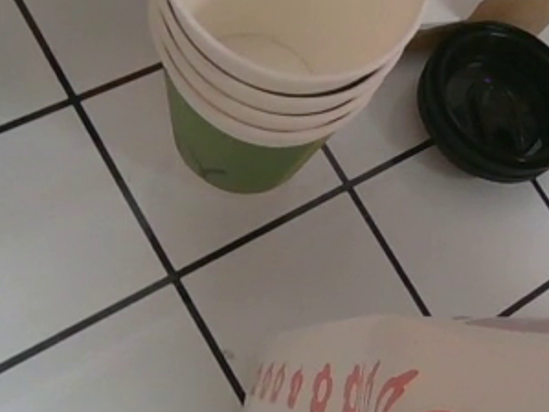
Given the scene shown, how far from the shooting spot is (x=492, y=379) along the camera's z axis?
8.8 cm

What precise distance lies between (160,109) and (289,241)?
92 mm

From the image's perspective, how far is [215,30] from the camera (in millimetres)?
323

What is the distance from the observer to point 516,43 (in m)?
0.386

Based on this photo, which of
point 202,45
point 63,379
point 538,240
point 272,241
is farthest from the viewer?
point 538,240

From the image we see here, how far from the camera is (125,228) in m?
0.354

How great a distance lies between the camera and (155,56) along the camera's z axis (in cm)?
38.3

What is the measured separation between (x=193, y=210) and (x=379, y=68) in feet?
0.512

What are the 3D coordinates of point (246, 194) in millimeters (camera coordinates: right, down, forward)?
(-13, -6, 368)

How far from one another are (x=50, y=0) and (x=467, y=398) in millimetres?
348

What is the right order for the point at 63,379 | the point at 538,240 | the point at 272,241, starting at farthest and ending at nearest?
1. the point at 538,240
2. the point at 272,241
3. the point at 63,379

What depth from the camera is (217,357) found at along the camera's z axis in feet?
1.122

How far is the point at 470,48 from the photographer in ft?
1.260

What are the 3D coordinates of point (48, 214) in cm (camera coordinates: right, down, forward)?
(-10.2, 0.4, 35.0)

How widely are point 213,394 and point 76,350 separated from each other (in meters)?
0.063

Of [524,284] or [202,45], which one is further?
[524,284]

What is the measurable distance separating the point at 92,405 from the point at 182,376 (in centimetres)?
3.9

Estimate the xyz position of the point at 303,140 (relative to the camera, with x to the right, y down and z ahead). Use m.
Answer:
(0.011, -0.024, 0.271)

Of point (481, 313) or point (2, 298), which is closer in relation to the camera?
point (2, 298)

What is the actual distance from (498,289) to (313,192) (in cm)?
11.1

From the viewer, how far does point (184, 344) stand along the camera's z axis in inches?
13.45

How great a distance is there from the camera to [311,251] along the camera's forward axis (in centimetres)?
36.5

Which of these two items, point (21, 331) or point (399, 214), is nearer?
point (21, 331)
